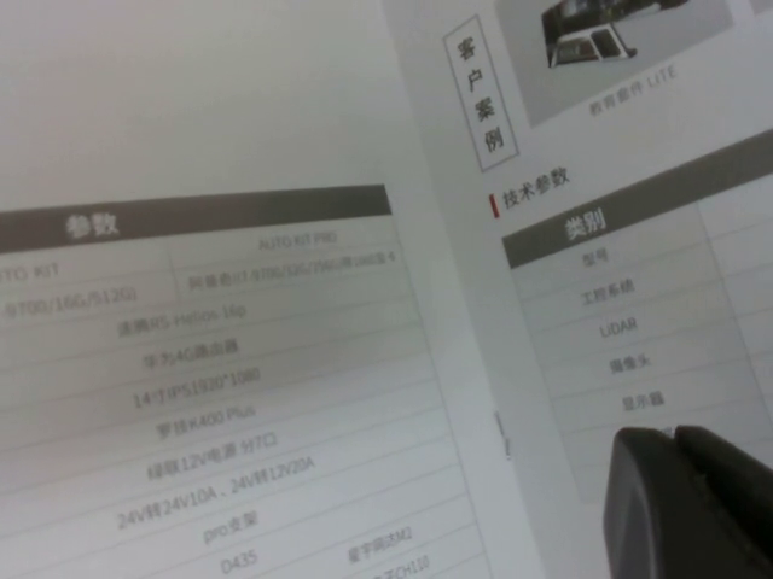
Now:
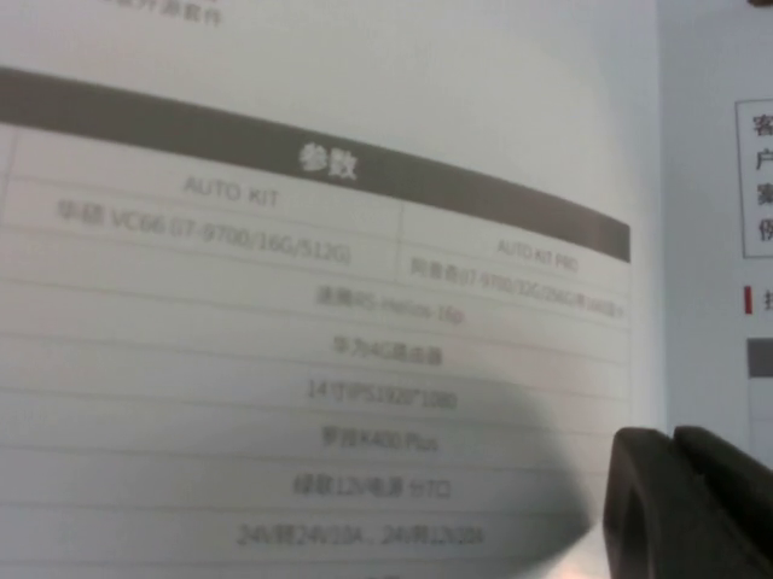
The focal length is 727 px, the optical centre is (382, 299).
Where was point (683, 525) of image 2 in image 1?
on the gripper
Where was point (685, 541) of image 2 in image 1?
on the gripper
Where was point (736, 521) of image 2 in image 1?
on the gripper
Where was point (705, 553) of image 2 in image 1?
on the gripper
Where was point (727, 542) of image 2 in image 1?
on the gripper
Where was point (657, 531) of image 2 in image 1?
on the gripper
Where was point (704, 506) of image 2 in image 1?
on the gripper
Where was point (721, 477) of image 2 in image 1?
on the gripper
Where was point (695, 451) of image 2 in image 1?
on the gripper
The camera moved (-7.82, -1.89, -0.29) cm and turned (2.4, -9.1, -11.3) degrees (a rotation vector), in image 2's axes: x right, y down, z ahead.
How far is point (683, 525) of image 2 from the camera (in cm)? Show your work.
Match in image 1: it moves with the camera, so can't triangulate
Depth ≈ 8.2 cm
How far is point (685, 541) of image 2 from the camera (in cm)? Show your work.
Match in image 1: it moves with the camera, so can't triangulate
Depth ≈ 7.9 cm
